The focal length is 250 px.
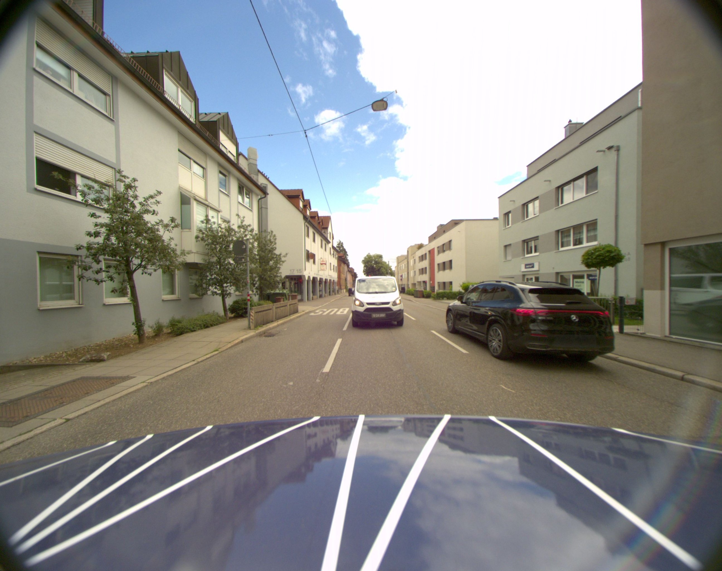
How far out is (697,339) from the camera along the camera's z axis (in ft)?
22.1

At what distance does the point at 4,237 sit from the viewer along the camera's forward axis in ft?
18.1

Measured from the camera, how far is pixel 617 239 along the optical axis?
12133 millimetres

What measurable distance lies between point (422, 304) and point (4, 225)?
22.7 m

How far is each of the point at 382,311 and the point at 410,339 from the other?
1.88m

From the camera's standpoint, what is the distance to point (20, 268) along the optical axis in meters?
5.76

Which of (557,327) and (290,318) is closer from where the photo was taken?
(557,327)

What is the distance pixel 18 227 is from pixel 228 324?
6.52 m

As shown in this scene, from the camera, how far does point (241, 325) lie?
10.8 m

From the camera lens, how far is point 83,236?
703 cm

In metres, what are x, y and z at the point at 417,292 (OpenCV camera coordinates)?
(7.25, 0.60, 33.66)

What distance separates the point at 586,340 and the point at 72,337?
1134 centimetres

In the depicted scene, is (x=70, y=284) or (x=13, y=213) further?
(x=70, y=284)

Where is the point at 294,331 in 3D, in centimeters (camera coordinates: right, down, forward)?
(-277, 173, 1027)

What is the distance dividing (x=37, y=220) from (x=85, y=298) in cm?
215

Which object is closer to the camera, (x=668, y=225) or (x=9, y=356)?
(x=9, y=356)

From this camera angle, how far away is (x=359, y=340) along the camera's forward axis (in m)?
7.98

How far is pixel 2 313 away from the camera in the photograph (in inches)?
216

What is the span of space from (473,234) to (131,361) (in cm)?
3182

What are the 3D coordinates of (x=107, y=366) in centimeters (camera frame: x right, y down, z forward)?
(-593, 180, 590)

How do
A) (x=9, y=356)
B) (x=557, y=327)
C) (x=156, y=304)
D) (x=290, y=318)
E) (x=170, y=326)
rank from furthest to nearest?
(x=290, y=318), (x=170, y=326), (x=156, y=304), (x=9, y=356), (x=557, y=327)

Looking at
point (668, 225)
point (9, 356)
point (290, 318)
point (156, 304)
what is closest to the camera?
point (9, 356)

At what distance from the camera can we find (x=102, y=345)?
24.6ft
